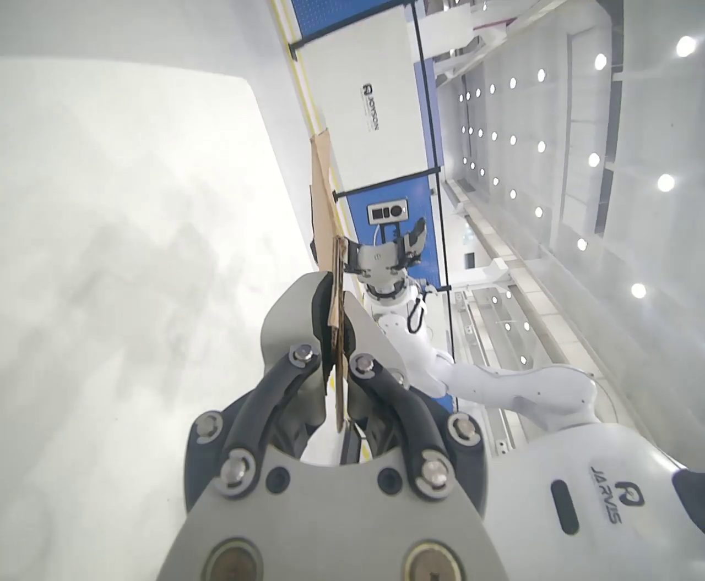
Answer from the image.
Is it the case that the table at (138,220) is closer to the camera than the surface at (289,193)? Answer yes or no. Yes
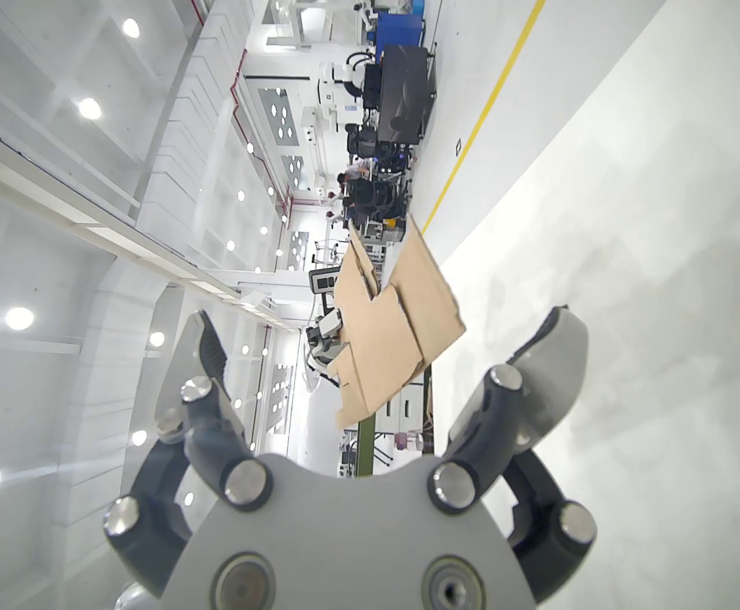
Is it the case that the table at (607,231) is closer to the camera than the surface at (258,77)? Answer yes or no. Yes
